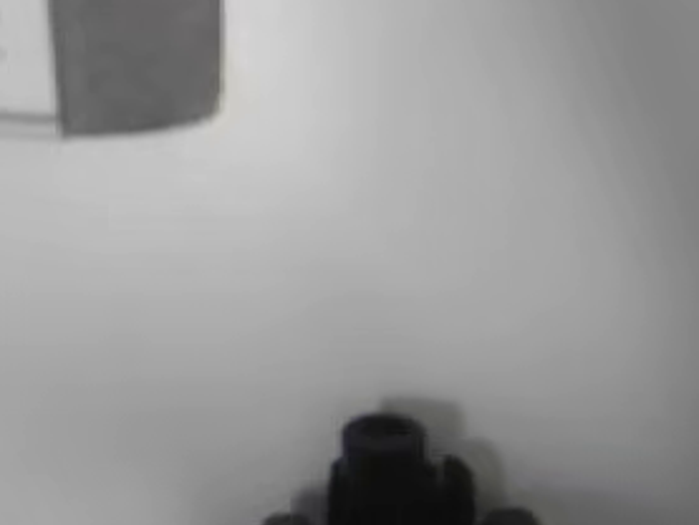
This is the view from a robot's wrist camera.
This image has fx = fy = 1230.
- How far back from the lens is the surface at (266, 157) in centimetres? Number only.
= 10.9
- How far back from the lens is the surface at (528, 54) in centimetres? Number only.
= 10.4
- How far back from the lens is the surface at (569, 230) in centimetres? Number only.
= 10.9
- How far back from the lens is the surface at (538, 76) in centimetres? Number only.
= 10.5
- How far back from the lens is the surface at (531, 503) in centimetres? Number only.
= 11.9
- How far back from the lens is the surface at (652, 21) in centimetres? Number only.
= 10.2
